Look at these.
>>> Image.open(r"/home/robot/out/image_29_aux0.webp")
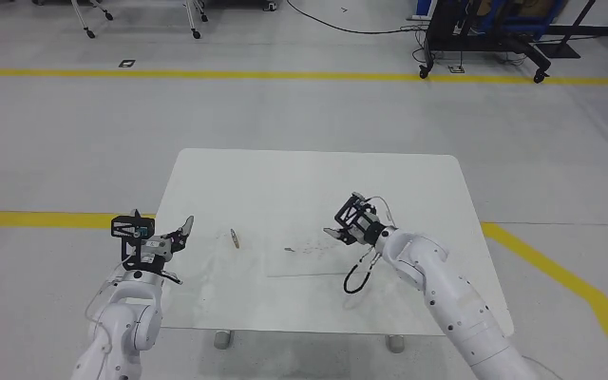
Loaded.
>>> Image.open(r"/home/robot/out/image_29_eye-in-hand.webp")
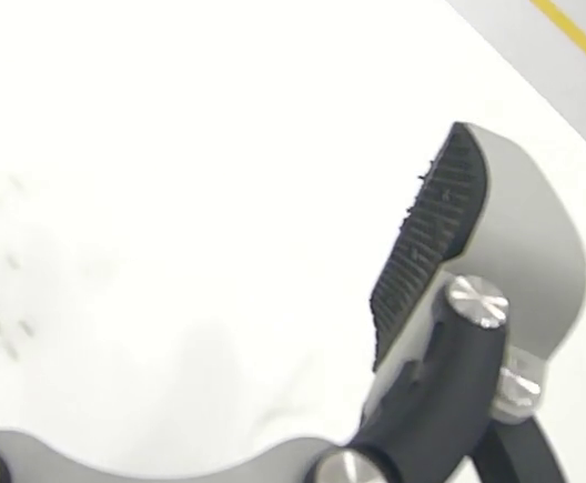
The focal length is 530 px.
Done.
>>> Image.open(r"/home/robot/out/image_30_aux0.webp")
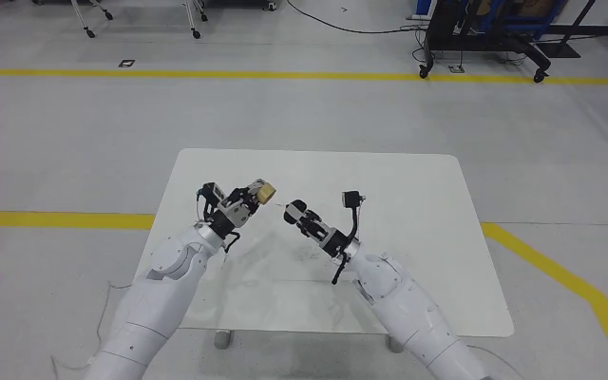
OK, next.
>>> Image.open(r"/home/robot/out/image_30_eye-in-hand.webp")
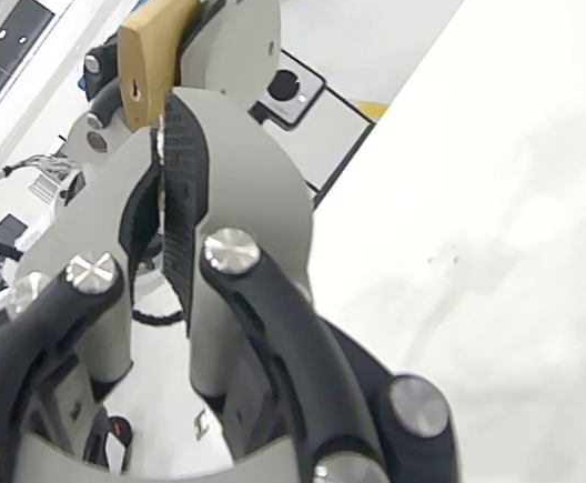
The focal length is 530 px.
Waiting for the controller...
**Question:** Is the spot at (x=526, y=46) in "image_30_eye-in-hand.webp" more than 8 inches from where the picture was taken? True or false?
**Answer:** true

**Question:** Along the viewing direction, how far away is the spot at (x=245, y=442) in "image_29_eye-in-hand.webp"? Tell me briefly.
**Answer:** The spot at (x=245, y=442) in "image_29_eye-in-hand.webp" sits about 9.3 inches away.

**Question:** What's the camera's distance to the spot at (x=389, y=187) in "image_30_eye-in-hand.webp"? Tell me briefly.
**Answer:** Roughly 19.9 inches from the viewpoint.

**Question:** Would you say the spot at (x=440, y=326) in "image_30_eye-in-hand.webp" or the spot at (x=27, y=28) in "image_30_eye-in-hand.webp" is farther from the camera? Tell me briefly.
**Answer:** It's the spot at (x=27, y=28) in "image_30_eye-in-hand.webp".

